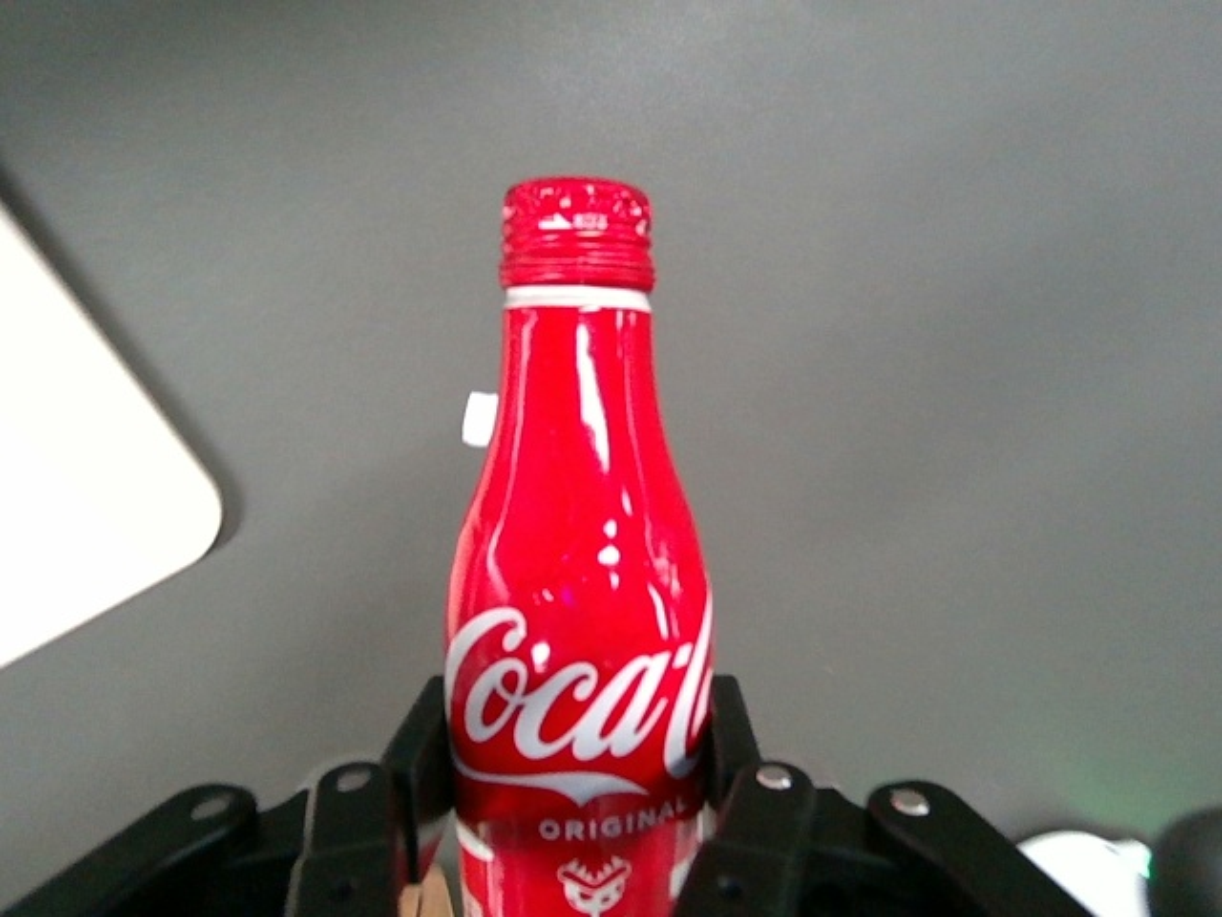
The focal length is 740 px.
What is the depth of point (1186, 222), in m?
0.46
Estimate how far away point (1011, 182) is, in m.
0.44
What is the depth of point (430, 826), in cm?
12.3
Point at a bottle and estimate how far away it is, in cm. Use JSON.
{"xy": [579, 616], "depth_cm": 11.6}
